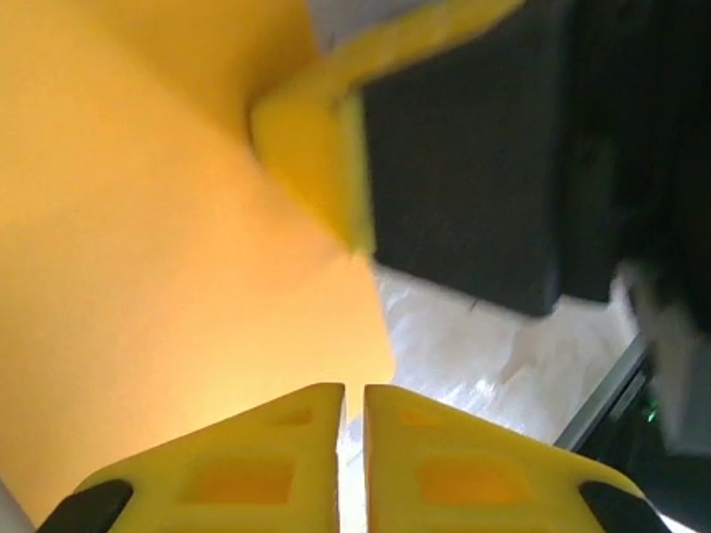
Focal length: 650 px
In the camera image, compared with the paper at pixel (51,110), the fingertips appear lower.
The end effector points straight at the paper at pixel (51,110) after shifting 52 mm left and 34 mm up.
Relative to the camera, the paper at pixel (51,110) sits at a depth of 110 mm.
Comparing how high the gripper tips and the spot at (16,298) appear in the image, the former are lower.
